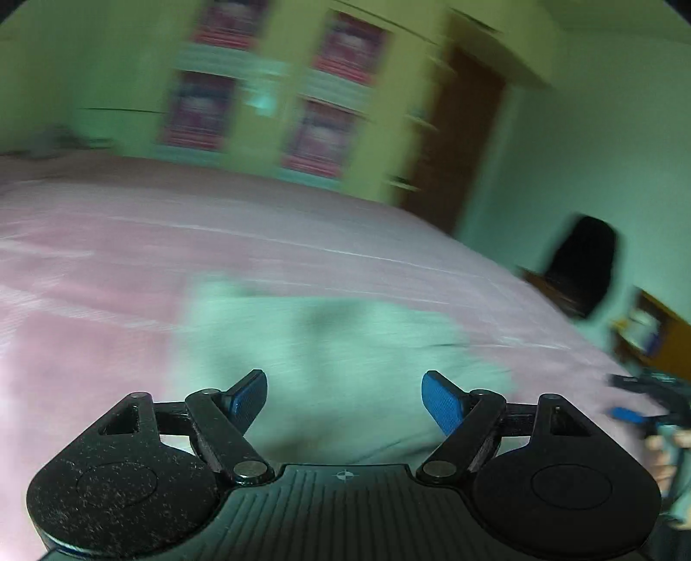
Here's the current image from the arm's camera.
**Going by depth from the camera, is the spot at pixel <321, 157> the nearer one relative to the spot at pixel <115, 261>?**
No

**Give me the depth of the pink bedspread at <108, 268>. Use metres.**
Around 0.40 metres

